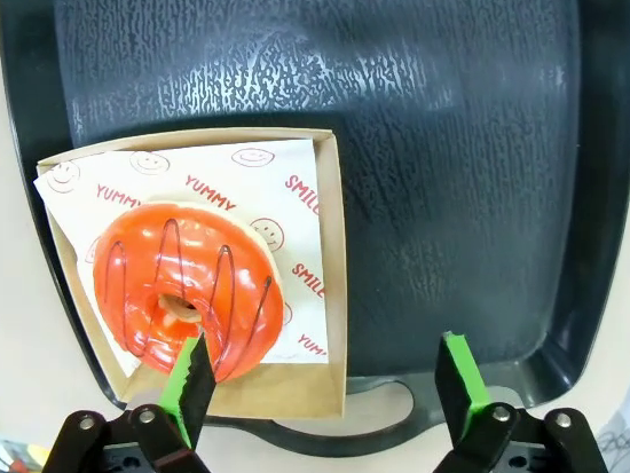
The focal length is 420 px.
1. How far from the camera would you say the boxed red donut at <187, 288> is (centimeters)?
around 16.4 centimeters
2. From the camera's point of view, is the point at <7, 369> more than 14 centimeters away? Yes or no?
yes
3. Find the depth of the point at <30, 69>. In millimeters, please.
around 153 millimeters
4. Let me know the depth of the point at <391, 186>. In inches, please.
around 7.2 inches
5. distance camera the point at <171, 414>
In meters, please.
around 0.098 meters
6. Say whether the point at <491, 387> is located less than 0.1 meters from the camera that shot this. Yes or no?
no
